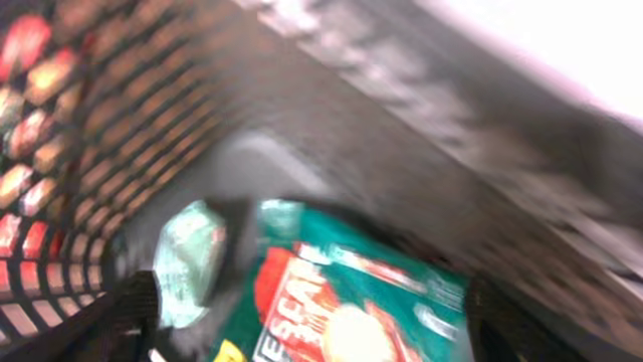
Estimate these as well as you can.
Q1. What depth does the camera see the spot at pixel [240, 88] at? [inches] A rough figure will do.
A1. 12 inches, roughly.

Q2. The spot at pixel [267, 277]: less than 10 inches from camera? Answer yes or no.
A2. No

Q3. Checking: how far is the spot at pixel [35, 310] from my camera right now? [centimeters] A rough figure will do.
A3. Maybe 23 centimeters.

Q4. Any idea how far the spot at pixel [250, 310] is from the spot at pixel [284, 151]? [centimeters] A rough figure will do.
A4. Close to 17 centimeters.

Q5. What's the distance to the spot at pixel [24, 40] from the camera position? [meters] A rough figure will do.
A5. It's about 0.17 meters away.

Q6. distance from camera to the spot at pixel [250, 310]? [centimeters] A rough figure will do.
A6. The spot at pixel [250, 310] sits about 31 centimeters away.

